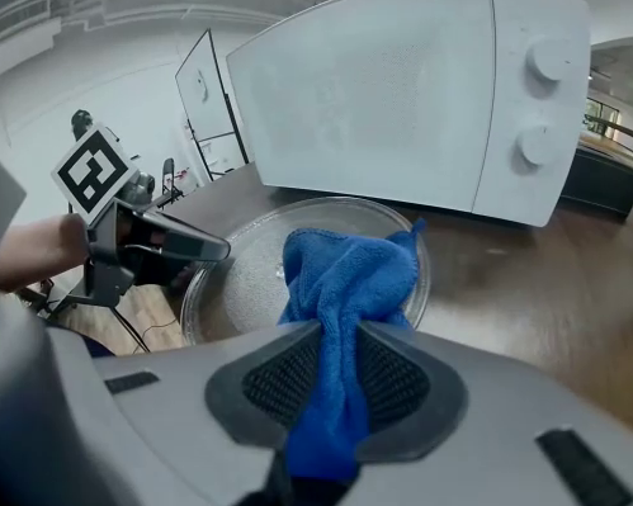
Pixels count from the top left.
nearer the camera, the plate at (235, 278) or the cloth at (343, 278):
the cloth
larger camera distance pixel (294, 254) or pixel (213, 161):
pixel (213, 161)
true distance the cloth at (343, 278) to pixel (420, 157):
16.1 cm
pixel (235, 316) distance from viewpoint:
17.6 cm
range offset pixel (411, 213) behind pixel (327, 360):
12.4 cm
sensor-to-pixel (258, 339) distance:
8.7 cm
